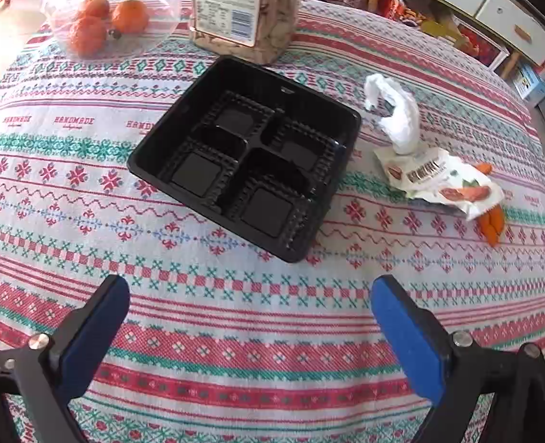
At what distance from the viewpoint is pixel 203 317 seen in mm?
163

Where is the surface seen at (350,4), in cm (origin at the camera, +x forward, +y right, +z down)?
(86.3, 31.7, -80.5)

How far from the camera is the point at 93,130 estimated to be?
189mm

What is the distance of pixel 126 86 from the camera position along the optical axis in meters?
0.21

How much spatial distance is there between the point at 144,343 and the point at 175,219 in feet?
0.26

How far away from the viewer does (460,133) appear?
10.45 inches

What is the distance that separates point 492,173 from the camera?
257 mm

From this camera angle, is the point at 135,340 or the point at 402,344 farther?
the point at 135,340

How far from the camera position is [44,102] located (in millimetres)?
189

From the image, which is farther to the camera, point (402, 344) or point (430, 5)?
point (430, 5)

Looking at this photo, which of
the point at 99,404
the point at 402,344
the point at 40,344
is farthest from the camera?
the point at 99,404

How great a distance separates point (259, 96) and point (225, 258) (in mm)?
123

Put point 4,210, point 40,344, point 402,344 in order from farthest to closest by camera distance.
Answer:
point 4,210, point 402,344, point 40,344

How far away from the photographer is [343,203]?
20.2 cm

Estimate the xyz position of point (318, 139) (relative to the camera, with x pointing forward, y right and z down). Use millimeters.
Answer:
(215, 35, -61)

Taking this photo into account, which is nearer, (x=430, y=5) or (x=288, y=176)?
(x=288, y=176)

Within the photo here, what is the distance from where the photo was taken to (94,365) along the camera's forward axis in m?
0.07

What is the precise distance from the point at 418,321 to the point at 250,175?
141 mm

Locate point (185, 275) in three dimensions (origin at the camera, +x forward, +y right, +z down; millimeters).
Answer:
(170, -52, 33)

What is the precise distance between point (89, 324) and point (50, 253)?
12.2 centimetres

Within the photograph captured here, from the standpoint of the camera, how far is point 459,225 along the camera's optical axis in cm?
22.5

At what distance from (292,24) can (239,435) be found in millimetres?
329

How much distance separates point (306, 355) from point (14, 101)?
1.089ft
